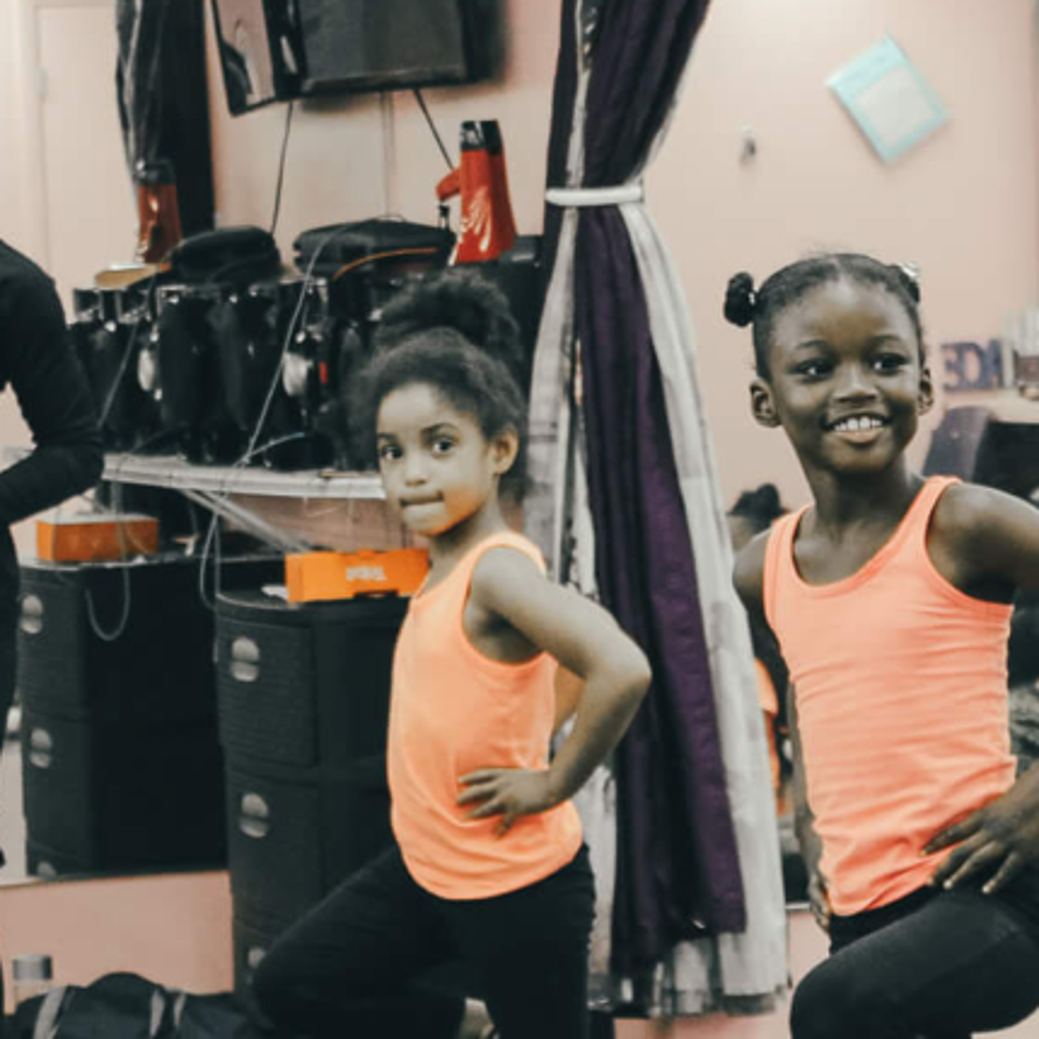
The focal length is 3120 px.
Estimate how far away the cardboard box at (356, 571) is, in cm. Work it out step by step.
Endpoints: (284, 577), (428, 572)
Physical size ≈ 20.1 cm
Size in pixels = √((428 - 284)² + (577 - 572)²) = 144 px
Depth = focal length · physical size / size in pixels = 3120 · 20.1 / 144 = 435.5 cm
